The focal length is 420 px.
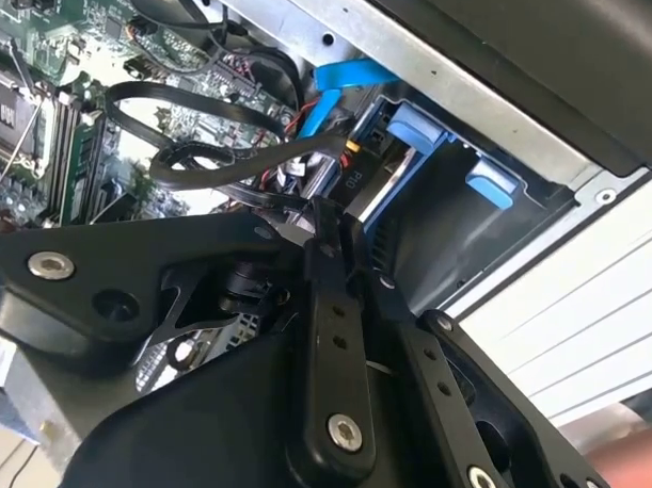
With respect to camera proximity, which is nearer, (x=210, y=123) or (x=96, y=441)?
(x=96, y=441)

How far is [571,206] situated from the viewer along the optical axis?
12.9 cm

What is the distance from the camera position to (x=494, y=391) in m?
0.098

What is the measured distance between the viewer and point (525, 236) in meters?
0.146

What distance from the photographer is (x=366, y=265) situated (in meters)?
0.129

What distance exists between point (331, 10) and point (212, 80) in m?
0.199

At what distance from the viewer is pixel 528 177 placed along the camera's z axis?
0.139 meters

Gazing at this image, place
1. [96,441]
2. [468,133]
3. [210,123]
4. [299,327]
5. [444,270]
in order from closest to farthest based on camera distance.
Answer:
1. [96,441]
2. [299,327]
3. [468,133]
4. [444,270]
5. [210,123]

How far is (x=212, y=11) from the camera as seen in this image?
10.59 inches

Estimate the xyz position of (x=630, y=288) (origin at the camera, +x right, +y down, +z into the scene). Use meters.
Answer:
(0.235, 0.034, 0.327)

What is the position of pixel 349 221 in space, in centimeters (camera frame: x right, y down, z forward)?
(0.8, -0.8, 15.1)

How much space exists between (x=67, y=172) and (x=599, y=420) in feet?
2.502

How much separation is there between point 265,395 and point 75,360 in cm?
3.2

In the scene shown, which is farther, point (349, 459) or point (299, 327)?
point (299, 327)

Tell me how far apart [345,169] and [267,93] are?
6.23 inches

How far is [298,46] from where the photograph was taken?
18.4 cm

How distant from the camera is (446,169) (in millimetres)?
257

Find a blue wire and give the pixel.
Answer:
(342, 82)
